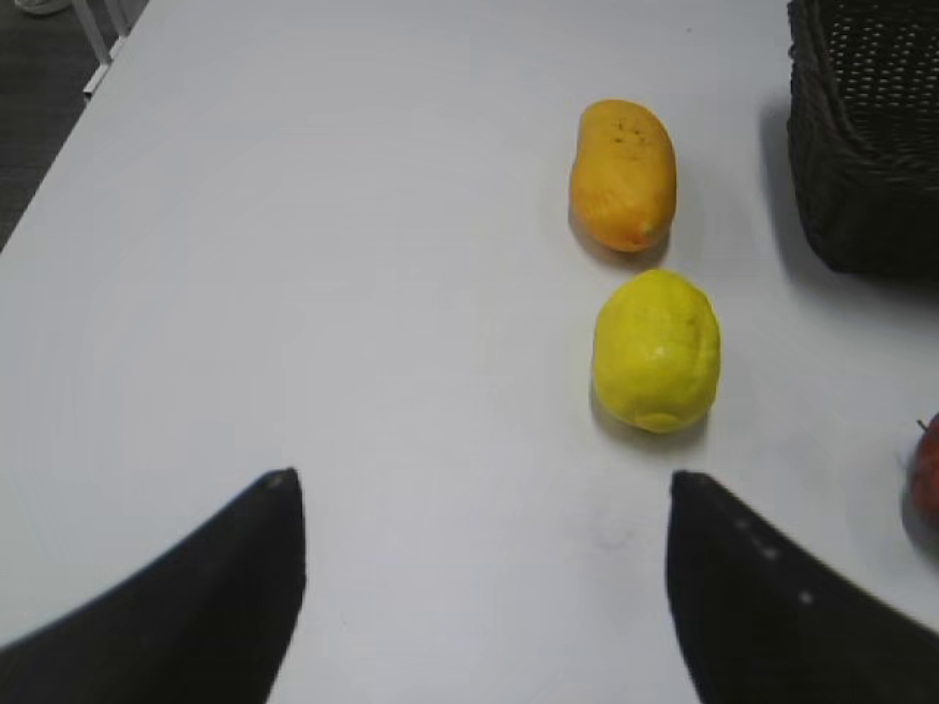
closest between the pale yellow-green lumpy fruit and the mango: The pale yellow-green lumpy fruit.
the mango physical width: 6.6 cm.
